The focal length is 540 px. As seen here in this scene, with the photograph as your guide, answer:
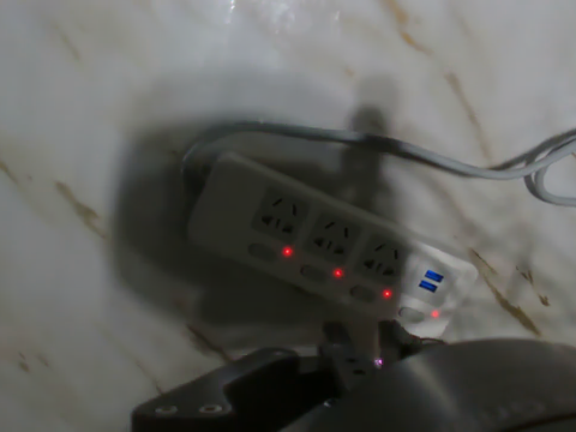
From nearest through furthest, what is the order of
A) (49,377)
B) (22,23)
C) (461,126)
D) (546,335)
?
(22,23)
(461,126)
(49,377)
(546,335)

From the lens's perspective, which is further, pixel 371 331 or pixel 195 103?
pixel 371 331

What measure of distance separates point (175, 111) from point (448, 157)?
8.19 inches

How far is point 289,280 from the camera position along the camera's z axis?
0.405 m

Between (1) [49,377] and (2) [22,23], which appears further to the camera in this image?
(1) [49,377]

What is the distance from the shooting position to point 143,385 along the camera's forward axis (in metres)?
0.454

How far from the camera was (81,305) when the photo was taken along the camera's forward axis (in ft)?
1.407

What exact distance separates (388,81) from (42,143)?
0.255 m

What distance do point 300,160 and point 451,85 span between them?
0.404 ft

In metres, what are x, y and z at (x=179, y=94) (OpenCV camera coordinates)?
(-0.078, -0.087, 0.388)

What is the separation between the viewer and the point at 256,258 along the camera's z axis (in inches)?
15.64

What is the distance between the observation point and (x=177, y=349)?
44.8 centimetres

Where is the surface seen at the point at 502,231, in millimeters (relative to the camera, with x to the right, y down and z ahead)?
(172, 12, 441)

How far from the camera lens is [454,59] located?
0.398m

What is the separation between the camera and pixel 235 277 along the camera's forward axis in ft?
1.422

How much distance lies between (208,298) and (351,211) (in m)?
0.137

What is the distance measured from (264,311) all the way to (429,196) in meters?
0.161

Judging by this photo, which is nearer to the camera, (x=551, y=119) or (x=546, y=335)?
(x=551, y=119)

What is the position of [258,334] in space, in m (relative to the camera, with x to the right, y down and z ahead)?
(-0.024, 0.098, 0.450)

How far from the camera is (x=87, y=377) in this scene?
44.7cm

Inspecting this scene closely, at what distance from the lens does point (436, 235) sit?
0.437 metres

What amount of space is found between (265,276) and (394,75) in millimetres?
182

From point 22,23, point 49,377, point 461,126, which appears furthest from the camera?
point 49,377
